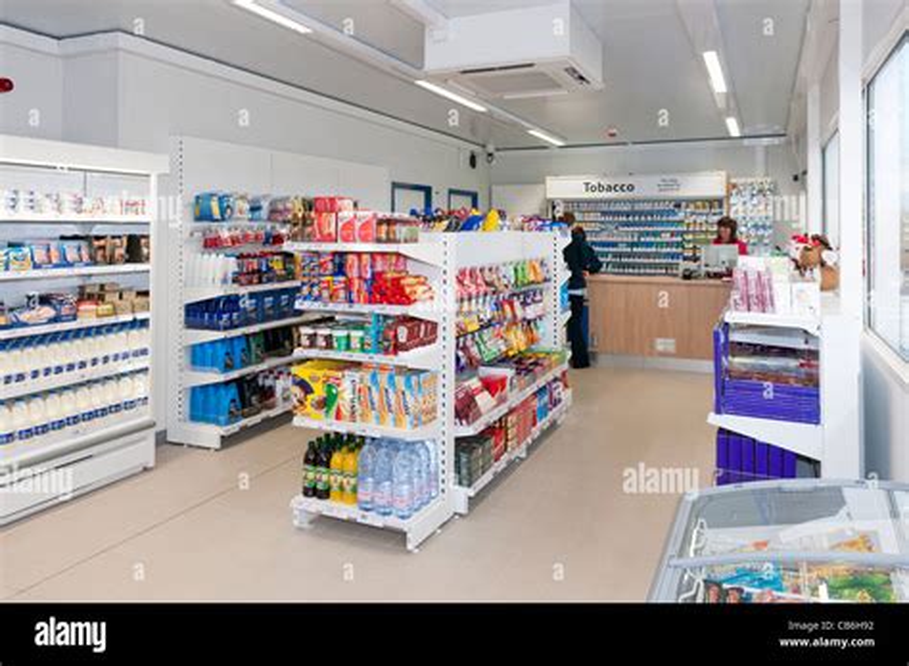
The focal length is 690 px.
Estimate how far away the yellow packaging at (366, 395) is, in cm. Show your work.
Opposite edges: (368, 367), (367, 423)
Actual size ≈ 32.8 cm
Size in the image = sqrt((368 - 367)^2 + (423 - 367)^2) = 56 px
Depth = focal length * actual size / size in the image = 690 * 32.8 / 56 = 404.1 cm
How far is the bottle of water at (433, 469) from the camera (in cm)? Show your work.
Opposite edges: (432, 440), (433, 498)
Actual size ≈ 35.6 cm
Size in the image = sqrt((433 - 432)^2 + (498 - 440)^2) = 58 px
Depth = focal length * actual size / size in the image = 690 * 35.6 / 58 = 423.5 cm
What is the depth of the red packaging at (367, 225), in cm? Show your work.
Opposite edges: (366, 211), (366, 243)
Actual size ≈ 18.8 cm
Size in the image = 243 - 211 = 32 px
Depth = focal length * actual size / size in the image = 690 * 18.8 / 32 = 405.4 cm
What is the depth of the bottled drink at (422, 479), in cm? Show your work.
Opposite edges: (422, 441), (424, 505)
Actual size ≈ 38.2 cm
Size in the image = sqrt((424 - 422)^2 + (505 - 441)^2) = 64 px
Depth = focal length * actual size / size in the image = 690 * 38.2 / 64 = 411.8 cm
